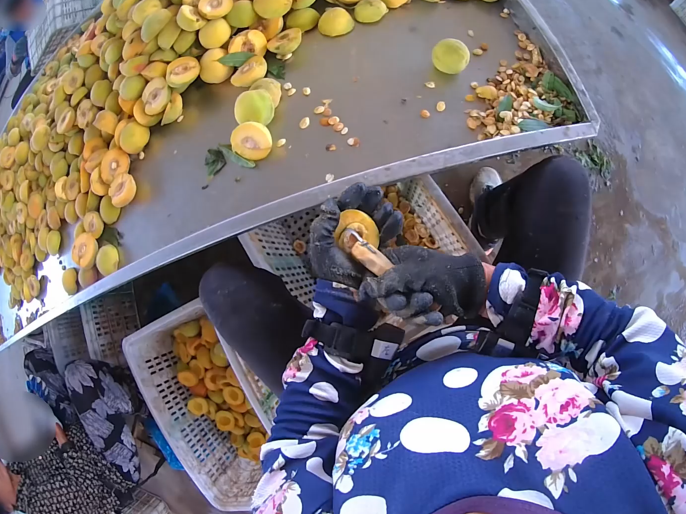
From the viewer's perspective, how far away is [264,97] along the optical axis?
1.310 feet

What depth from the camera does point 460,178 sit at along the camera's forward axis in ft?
2.63

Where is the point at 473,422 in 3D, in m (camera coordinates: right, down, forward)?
(0.097, 0.131, 0.198)

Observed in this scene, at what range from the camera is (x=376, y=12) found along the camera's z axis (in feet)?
1.30

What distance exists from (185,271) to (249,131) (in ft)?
1.94

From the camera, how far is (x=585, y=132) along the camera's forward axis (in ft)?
1.04

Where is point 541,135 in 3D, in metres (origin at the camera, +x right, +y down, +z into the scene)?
(0.262, -0.168, 0.326)

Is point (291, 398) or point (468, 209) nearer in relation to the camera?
point (291, 398)

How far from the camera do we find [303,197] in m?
0.37

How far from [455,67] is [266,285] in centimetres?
41.5

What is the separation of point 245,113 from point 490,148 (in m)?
0.35

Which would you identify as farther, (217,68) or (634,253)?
(634,253)

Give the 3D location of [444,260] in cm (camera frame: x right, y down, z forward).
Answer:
(10.0, 0.4, 29.1)

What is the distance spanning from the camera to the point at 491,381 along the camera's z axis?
0.23 m

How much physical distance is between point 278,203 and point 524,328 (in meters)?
0.32

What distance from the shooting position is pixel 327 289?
336 millimetres

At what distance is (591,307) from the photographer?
0.754 feet

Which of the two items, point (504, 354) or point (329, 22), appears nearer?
point (504, 354)

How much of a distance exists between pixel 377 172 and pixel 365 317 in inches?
6.78

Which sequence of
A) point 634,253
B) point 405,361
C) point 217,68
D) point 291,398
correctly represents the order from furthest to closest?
point 634,253
point 217,68
point 405,361
point 291,398

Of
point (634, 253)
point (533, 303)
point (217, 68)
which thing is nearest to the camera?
point (533, 303)

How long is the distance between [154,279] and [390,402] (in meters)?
0.90

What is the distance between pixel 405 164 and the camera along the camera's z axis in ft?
1.17
